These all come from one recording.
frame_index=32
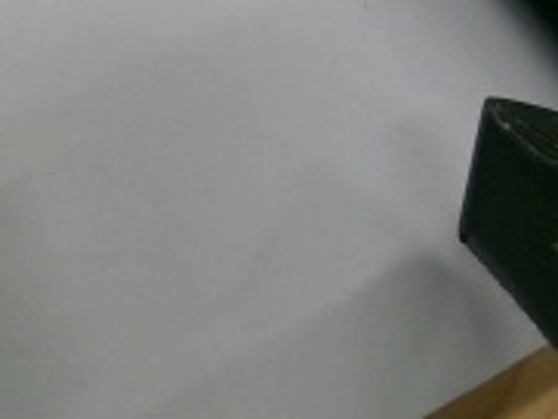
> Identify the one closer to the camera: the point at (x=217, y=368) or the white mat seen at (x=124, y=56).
Of the white mat seen at (x=124, y=56) and the point at (x=217, y=368), the one nearer the lens is the point at (x=217, y=368).
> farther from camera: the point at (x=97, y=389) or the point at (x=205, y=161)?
As for the point at (x=97, y=389) and the point at (x=205, y=161), the farther away is the point at (x=205, y=161).
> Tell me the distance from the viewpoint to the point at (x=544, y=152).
Along the camera's viewing axis, the point at (x=544, y=152) is 8.6 centimeters out.
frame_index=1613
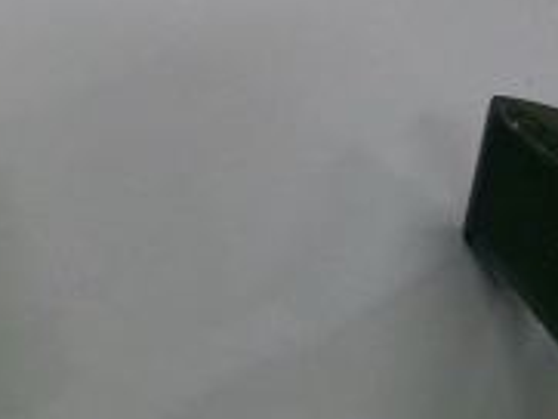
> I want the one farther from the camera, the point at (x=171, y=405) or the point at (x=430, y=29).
Of the two, the point at (x=171, y=405) and the point at (x=430, y=29), the farther is the point at (x=430, y=29).
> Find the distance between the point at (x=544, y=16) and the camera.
The distance between the camera and the point at (x=544, y=16) comes out to 14.3 centimeters.
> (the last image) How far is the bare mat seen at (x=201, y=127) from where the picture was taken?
The estimated depth of the bare mat seen at (x=201, y=127) from the camera is 11.6 centimeters.
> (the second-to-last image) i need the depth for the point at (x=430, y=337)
From the lens, the point at (x=430, y=337) is about 10.4 centimeters away.
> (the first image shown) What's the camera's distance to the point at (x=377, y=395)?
The range from the camera to the point at (x=377, y=395) is 9.8 centimeters.
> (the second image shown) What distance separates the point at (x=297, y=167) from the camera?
The point at (x=297, y=167) appears at a camera distance of 11.6 centimeters.
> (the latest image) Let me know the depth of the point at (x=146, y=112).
The point at (x=146, y=112) is at a depth of 11.6 centimeters.
